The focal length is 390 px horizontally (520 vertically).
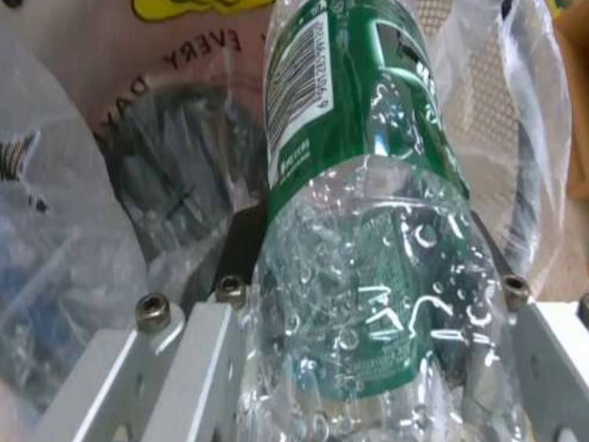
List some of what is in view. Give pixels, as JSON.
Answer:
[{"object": "bottle", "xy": [362, 188]}]

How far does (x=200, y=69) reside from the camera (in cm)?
31.2

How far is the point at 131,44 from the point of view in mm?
271

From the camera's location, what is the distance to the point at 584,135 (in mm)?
994

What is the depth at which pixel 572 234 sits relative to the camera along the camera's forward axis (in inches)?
37.99

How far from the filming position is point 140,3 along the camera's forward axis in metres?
0.253

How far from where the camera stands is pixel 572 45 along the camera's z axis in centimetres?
109.4

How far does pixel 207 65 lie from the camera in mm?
311
